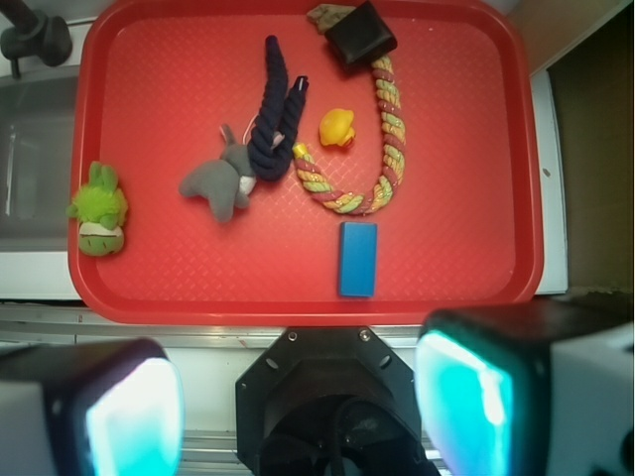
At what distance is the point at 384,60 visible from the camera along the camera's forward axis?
11.24 inches

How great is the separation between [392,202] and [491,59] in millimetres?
180

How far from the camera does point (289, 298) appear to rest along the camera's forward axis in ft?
0.935

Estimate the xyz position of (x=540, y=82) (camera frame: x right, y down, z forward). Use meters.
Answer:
(0.241, -0.162, 0.308)

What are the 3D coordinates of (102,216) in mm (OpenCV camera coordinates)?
(-161, -21, 258)

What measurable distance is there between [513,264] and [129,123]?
374mm

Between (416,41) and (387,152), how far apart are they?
0.120 m

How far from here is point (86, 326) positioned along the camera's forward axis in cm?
27.8

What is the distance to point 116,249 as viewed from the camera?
270 millimetres

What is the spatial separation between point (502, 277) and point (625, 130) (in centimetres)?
15.8

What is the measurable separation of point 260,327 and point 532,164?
0.942ft

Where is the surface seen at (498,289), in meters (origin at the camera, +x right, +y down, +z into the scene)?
(0.181, 0.043, 0.294)

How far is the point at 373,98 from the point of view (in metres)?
0.297

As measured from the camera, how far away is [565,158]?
0.302 m

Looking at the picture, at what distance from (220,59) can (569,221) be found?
366 mm

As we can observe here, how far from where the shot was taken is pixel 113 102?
286 mm

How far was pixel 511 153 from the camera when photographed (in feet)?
0.987

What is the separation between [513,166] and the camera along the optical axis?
0.980 feet
